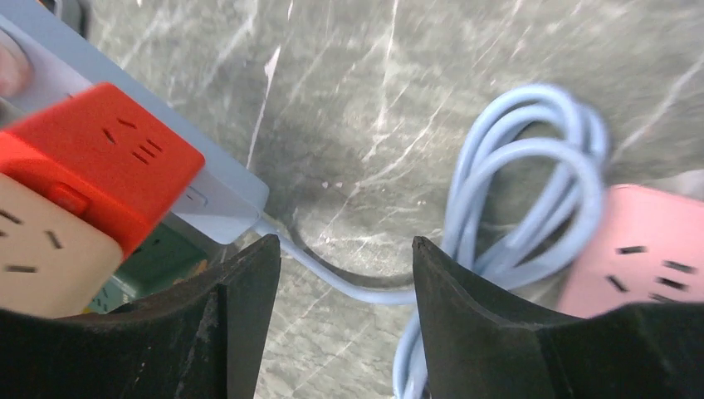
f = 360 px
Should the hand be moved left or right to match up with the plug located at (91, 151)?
left
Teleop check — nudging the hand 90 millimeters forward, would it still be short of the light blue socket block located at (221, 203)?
no
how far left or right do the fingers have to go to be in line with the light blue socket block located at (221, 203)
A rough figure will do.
left 7 centimeters
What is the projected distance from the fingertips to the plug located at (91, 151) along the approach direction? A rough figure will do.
approximately 2 centimeters
